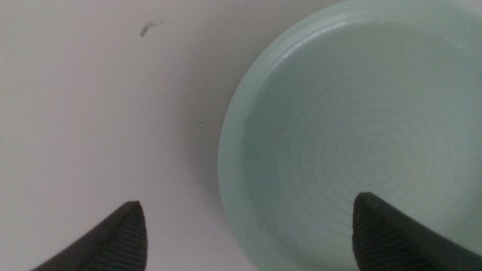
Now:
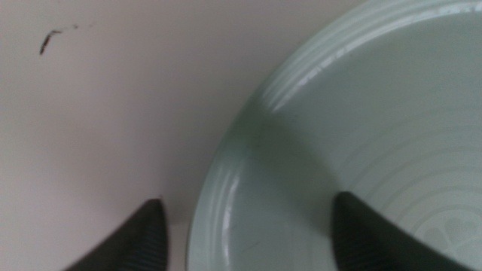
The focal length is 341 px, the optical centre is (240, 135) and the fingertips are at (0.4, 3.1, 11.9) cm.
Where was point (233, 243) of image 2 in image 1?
[242, 153]
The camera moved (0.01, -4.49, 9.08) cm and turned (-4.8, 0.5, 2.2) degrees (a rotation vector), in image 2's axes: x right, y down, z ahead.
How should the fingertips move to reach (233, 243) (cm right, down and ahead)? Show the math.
Same point in image 1: (242, 153)
Lens distortion: small
Corrected for the turn = (242, 153) rotated by (4.8, -0.5, -2.2) degrees = (239, 124)
Parallax in y = 124 - 243 = -119 px
Pixels from centre = 124 - 135 = -11 px
Depth = (focal length * move down - pixels from centre * move ahead) / parallax = (341 * (-4.49) - (-11) * 9.08) / (-119) = (-1531.09 - (-99.88)) / (-119) = -1431.21 / (-119) = 12.0 cm
Right of the camera = (x - centre x) * depth / focal length = (233 - 240) * 12.0 / 341 = -0.2 cm
Down from the camera = (y - centre y) * depth / focal length = (243 - 135) * 12.0 / 341 = 3.8 cm
Offset = (right, down, depth) - fingertips = (-0.2, 3.8, 12.0) - (0.4, 3.1, 11.9) = (-0.6, 0.7, 0.1) cm
Between the fingers? yes
